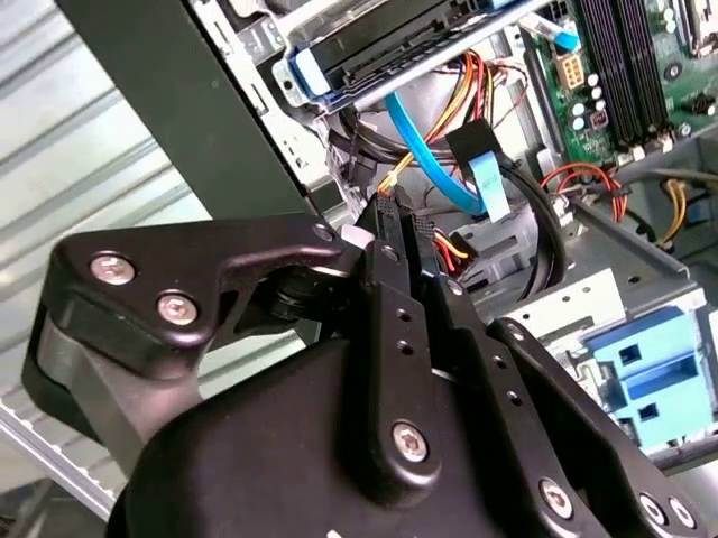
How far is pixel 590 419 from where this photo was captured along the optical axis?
0.096 m

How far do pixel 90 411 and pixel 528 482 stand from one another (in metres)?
0.069

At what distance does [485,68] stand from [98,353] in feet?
0.960

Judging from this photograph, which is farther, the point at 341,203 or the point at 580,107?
the point at 580,107

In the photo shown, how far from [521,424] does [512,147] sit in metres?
0.296

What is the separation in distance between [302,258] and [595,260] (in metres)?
0.224

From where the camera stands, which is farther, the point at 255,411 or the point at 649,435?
the point at 649,435

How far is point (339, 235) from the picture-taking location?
0.121 meters

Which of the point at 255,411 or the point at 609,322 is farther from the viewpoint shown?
the point at 609,322

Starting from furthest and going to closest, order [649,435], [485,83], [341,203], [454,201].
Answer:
[485,83] > [649,435] > [454,201] > [341,203]

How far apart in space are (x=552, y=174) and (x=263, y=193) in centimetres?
22.9

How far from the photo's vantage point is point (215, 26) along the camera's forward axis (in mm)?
150

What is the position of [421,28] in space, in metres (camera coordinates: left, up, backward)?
(-0.024, 0.090, -0.166)

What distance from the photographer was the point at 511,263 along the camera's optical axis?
14.45 inches

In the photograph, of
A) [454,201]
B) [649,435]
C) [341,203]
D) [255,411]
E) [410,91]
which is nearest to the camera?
[255,411]

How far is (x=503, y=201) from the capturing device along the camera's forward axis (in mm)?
159

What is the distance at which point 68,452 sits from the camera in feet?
1.485

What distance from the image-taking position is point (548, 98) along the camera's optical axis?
12.36 inches

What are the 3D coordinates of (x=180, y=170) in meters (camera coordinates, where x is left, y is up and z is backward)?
(0.067, 0.036, -0.167)

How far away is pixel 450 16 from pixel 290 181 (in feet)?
0.283

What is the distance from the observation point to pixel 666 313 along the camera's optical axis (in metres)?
0.209

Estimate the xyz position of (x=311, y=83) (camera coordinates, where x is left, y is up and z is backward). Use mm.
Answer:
(17, 68, -163)

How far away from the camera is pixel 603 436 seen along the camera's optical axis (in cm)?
9.2
